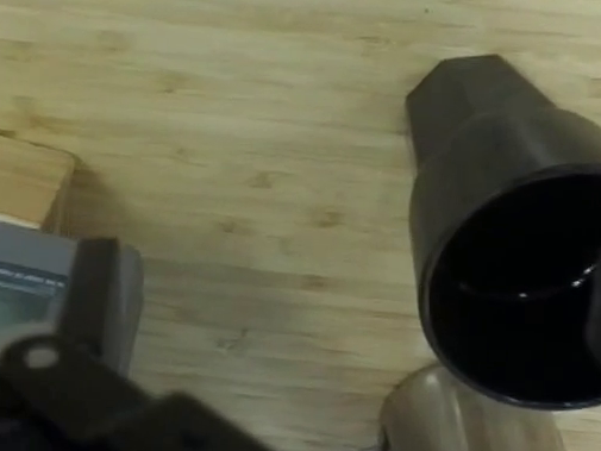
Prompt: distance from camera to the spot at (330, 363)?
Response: 16.8 inches.

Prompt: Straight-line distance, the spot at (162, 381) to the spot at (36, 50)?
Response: 7.0 inches.

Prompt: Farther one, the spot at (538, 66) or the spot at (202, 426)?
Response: The spot at (538, 66).

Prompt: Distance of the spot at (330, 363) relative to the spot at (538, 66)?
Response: 6.6 inches.

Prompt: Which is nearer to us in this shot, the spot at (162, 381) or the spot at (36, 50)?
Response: The spot at (36, 50).

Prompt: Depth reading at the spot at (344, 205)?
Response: 15.1 inches.

